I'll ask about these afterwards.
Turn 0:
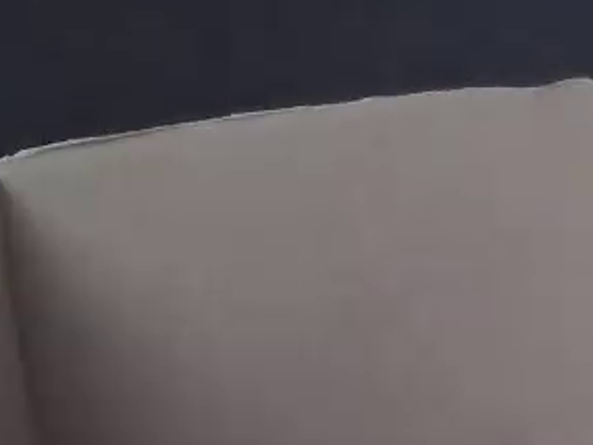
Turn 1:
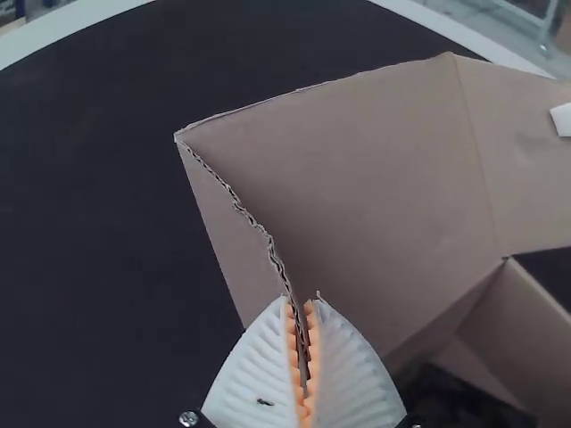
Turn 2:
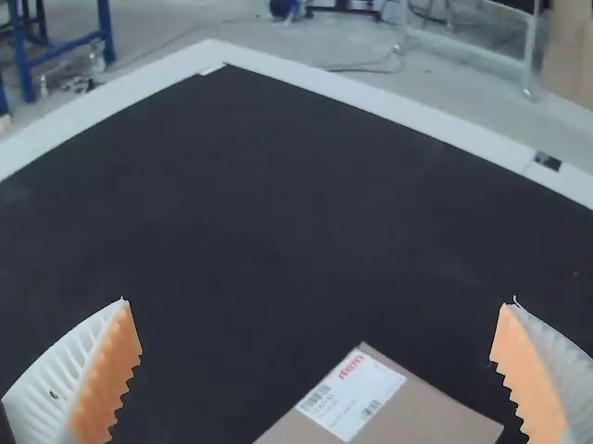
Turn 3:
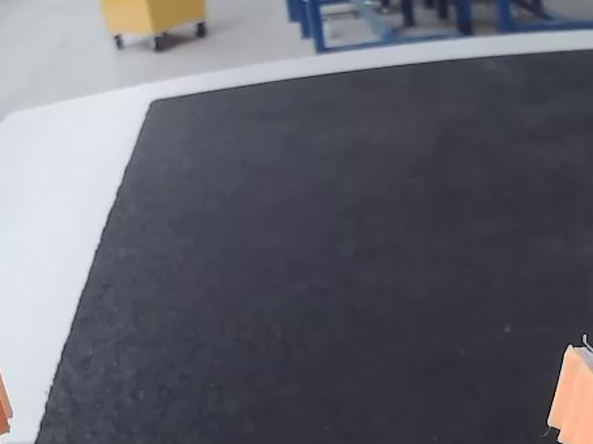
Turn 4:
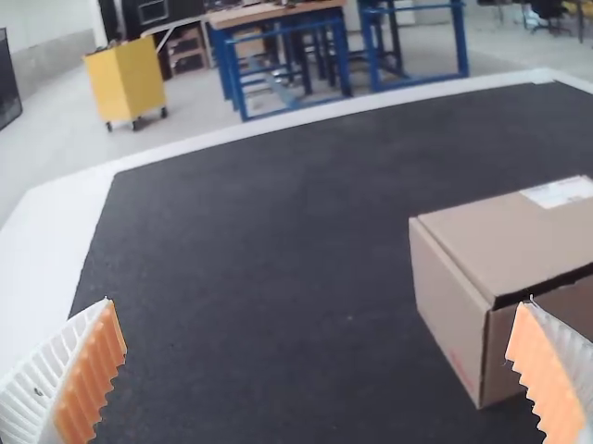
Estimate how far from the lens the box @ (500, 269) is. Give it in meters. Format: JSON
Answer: {"estimate_m": 0.300}
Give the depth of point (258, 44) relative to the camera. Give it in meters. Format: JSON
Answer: {"estimate_m": 5.619}
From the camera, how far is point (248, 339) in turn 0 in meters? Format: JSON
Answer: {"estimate_m": 0.230}
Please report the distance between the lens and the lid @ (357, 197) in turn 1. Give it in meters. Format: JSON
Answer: {"estimate_m": 0.209}
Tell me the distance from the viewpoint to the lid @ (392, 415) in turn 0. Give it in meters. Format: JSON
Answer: {"estimate_m": 0.245}
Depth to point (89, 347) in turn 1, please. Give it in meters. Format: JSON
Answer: {"estimate_m": 0.303}
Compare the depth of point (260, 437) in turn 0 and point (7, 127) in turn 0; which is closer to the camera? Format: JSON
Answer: {"estimate": "point (260, 437) in turn 0"}
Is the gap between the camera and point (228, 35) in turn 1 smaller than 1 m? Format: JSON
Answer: {"estimate": true}
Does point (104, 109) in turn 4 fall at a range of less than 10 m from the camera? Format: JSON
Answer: {"estimate": true}
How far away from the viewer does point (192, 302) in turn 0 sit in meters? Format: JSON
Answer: {"estimate_m": 0.226}
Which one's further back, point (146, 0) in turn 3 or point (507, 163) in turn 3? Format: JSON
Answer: {"estimate": "point (146, 0) in turn 3"}
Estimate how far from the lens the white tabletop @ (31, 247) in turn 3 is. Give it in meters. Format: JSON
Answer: {"estimate_m": 0.625}
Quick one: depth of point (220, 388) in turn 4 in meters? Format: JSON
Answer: {"estimate_m": 0.380}
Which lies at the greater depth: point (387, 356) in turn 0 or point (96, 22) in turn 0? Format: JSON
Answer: {"estimate": "point (96, 22) in turn 0"}
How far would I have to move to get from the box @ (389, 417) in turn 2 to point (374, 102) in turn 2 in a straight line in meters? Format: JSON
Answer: {"estimate_m": 0.709}
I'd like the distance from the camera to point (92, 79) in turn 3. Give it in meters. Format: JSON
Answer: {"estimate_m": 4.584}
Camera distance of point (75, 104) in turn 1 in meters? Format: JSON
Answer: {"estimate_m": 0.494}
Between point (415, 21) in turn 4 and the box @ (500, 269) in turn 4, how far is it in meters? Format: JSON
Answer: {"estimate_m": 7.769}
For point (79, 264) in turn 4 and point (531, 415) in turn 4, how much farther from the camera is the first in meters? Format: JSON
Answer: {"estimate_m": 0.317}
